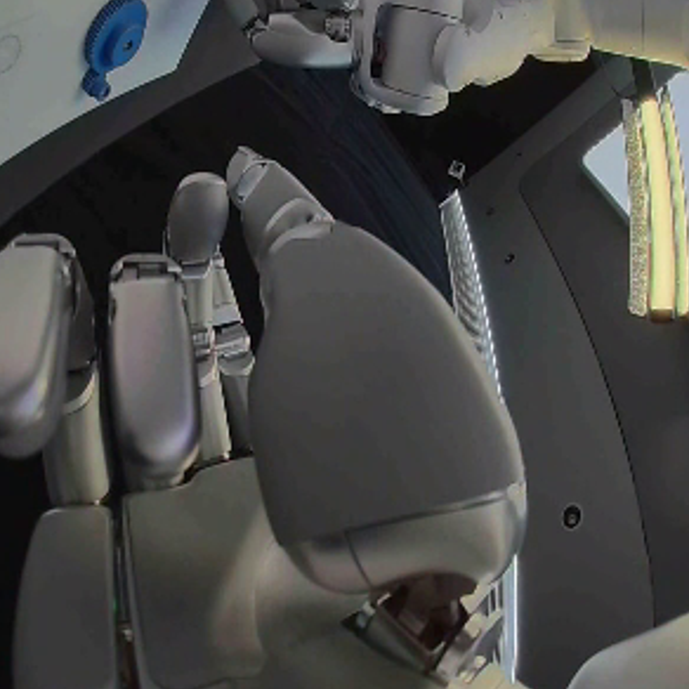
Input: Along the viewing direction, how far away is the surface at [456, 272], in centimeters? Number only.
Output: 232.6
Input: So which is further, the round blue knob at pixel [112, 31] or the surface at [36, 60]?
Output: round blue knob at pixel [112, 31]
